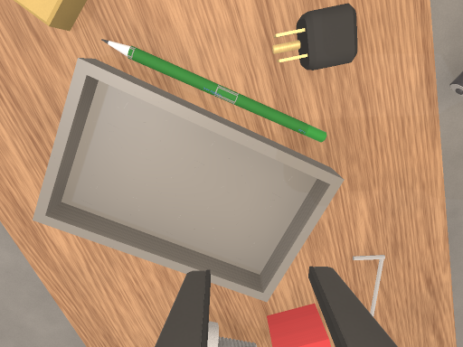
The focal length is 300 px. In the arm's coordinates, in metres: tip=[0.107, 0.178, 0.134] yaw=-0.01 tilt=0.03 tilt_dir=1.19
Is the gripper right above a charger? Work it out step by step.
Charger: pixel (323, 38)
Where the gripper would land: (238, 164)
Gap right in the picture ≈ 0.043 m
Gap up in the picture ≈ 0.074 m
Picture right, in the arm's axes = (cos(yaw), sin(yaw)) = (cos(-0.01), sin(-0.01)) = (1.000, -0.010)
Picture up, in the arm's axes = (-sin(yaw), cos(yaw)) = (0.010, 1.000)
Move = gap right * picture right + gap up * picture up = 0.043 * (1.000, -0.010) + 0.074 * (0.010, 1.000) = (0.044, 0.074) m
Target = tip + move = (0.107, 0.178) + (0.044, 0.074) = (0.151, 0.252) m
Length of the move = sqrt(0.044^2 + 0.074^2) = 0.086 m
Lined up (within 0.02 m)? 0.086 >= 0.02, so no
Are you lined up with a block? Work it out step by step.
Block: pixel (297, 328)
Where the gripper would land: (238, 164)
Gap right in the picture ≈ 0.044 m
Gap up in the picture ≈ -0.130 m
Picture right, in the arm's axes = (cos(yaw), sin(yaw)) = (cos(-0.01), sin(-0.01)) = (1.000, -0.010)
Picture up, in the arm's axes = (-sin(yaw), cos(yaw)) = (0.010, 1.000)
Move = gap right * picture right + gap up * picture up = 0.044 * (1.000, -0.010) + (-0.130) * (0.010, 1.000) = (0.043, -0.130) m
Target = tip + move = (0.107, 0.178) + (0.043, -0.130) = (0.150, 0.048) m
Length of the move = sqrt(0.043^2 + (-0.130)^2) = 0.137 m
Lined up (within 0.02 m)? 0.137 >= 0.02, so no
